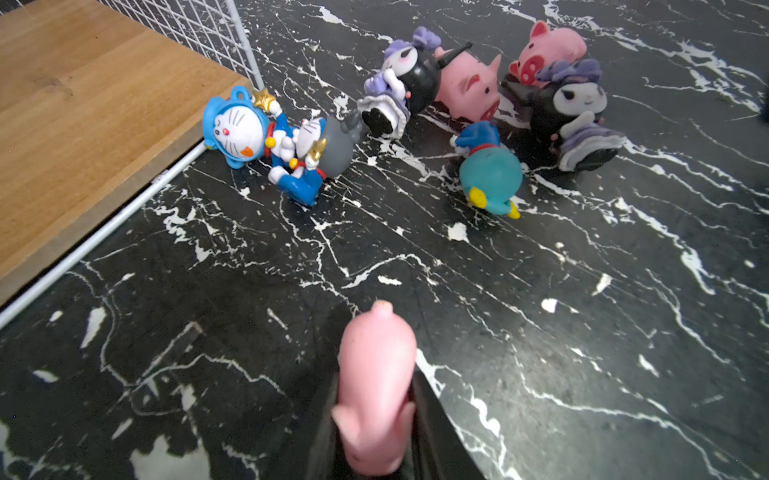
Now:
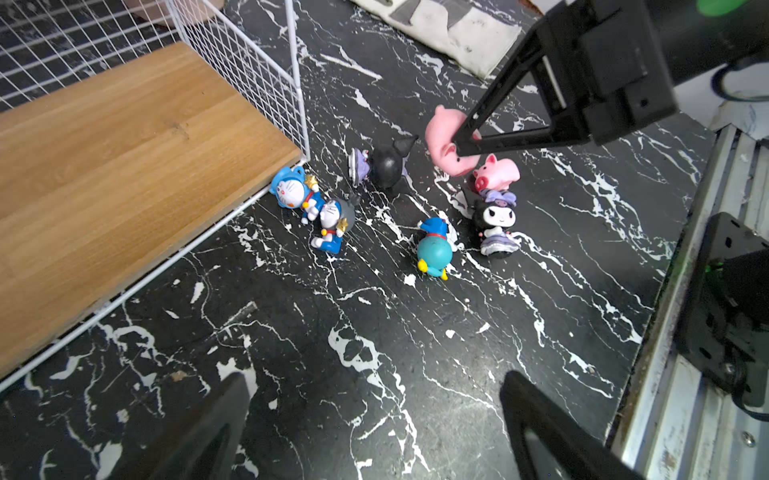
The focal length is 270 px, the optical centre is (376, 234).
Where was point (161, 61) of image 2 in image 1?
[37, 13]
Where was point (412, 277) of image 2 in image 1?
[460, 227]
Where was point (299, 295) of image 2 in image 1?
[276, 294]
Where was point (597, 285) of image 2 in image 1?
[753, 180]
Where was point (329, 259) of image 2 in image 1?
[319, 227]
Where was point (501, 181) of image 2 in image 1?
[564, 53]
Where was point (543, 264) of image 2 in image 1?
[658, 168]
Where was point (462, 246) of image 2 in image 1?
[524, 167]
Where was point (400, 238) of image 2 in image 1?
[426, 174]
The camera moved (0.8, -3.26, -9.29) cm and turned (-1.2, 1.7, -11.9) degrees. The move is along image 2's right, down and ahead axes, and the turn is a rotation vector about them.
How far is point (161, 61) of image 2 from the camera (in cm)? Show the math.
In image 1: (37, 13)
Lens distortion: small, but non-square pixels can throw off triangulation
Depth by eye ≈ 26.9 cm
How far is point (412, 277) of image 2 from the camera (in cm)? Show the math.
In image 1: (460, 227)
Lens distortion: small
With the camera's turn undone = (460, 227) rotated by (1.2, -1.7, 11.9) degrees = (452, 238)
Disparity in x = 452 - 412 = 40 px
Pixels from centre = 452 - 376 = 76 px
Depth = (focal length × move right - pixels from centre × move ahead) / disparity = (270 × 0.8 - 76 × (-9.29)) / 40 = (216 - (-706.04)) / 40 = 922.04 / 40 = 23.1 cm
